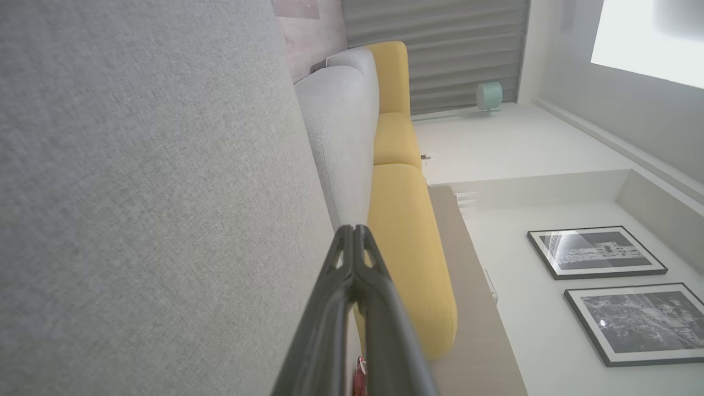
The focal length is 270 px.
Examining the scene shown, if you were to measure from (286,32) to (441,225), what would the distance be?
4.528 ft

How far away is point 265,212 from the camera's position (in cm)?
24.1

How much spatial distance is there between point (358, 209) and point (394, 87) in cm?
224.4

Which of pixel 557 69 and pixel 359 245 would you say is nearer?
pixel 359 245

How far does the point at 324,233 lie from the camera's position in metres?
0.424

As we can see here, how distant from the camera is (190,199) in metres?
0.160

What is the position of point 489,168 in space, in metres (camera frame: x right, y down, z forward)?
(1.114, -0.332, 2.162)

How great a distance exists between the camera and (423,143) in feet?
9.192

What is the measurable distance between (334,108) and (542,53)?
3.661 meters

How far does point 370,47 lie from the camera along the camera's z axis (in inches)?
104.34

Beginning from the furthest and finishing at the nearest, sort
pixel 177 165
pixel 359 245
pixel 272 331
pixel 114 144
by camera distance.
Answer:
1. pixel 272 331
2. pixel 177 165
3. pixel 114 144
4. pixel 359 245

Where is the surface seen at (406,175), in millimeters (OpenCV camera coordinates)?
(334, -209, 1635)

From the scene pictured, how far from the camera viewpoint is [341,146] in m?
0.732

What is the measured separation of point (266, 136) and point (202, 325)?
170 mm

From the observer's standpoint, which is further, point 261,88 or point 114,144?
point 261,88

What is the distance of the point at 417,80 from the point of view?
350.1 centimetres

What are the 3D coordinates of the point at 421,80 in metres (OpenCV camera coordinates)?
(0.909, -1.700, 3.498)

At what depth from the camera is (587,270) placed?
1498 millimetres

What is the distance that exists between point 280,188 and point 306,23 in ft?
5.956

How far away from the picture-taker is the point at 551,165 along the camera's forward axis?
6.751 feet

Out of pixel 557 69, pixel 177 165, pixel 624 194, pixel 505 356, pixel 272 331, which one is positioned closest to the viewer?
pixel 177 165

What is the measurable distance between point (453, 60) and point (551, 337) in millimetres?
3268

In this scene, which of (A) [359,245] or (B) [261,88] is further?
(B) [261,88]
